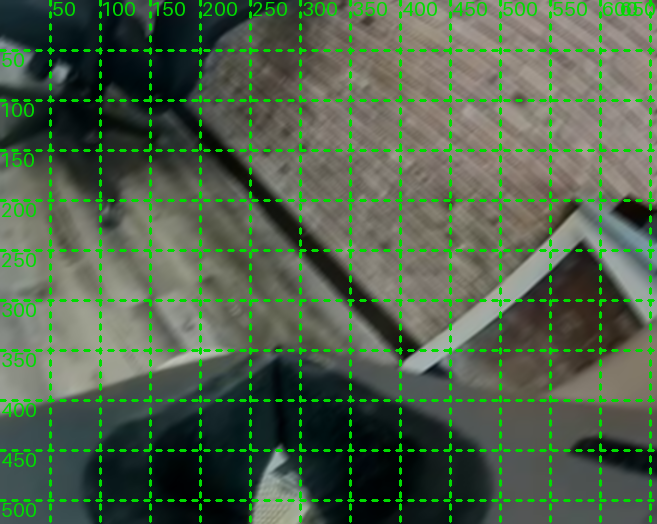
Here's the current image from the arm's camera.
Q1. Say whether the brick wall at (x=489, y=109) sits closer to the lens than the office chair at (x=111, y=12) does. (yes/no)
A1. no

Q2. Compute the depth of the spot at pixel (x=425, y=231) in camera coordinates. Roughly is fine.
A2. 102cm

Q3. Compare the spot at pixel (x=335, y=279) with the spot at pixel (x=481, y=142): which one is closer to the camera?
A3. the spot at pixel (x=481, y=142)

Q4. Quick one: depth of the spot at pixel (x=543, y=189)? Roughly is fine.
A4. 84cm

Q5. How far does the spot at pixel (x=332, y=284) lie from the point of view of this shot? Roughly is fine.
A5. 122cm

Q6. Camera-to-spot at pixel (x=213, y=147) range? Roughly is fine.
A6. 128cm

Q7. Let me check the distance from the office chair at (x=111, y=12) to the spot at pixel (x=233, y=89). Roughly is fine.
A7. 79cm

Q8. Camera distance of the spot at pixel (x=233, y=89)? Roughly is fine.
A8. 116cm

